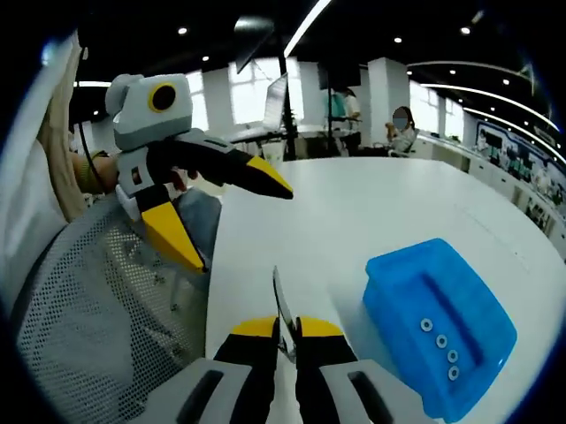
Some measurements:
(1) Estimate the real-world distance between the surface at 284,110 and the surface at 409,344. (Unit: centimetres)
Solution: 90.4 centimetres
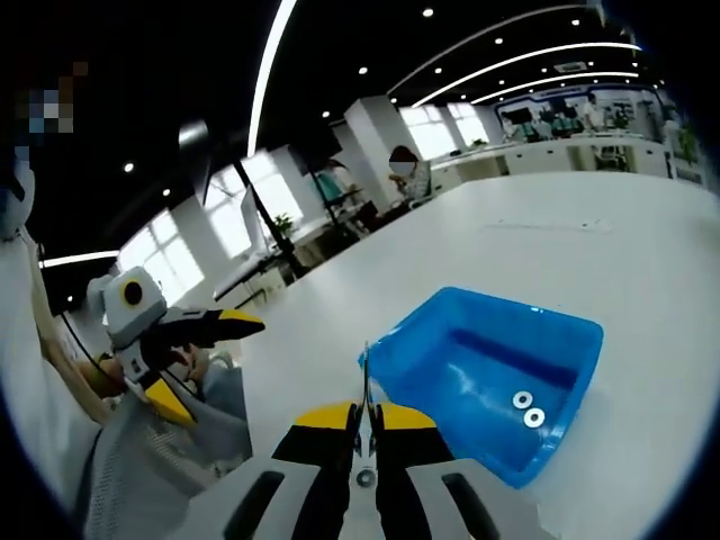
(2) Estimate the real-world distance between the surface at 446,374 and the blue container at 450,371. (Unit: centimetres)
Solution: 0.5 centimetres
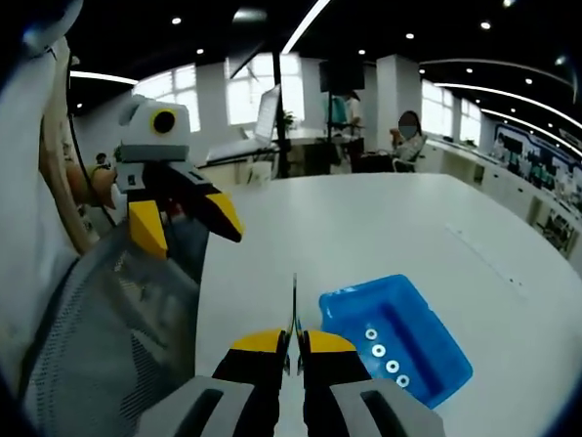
(3) Estimate the real-world distance between the surface at 255,106 and the surface at 415,157. (Unit: centimetres)
Solution: 320.9 centimetres
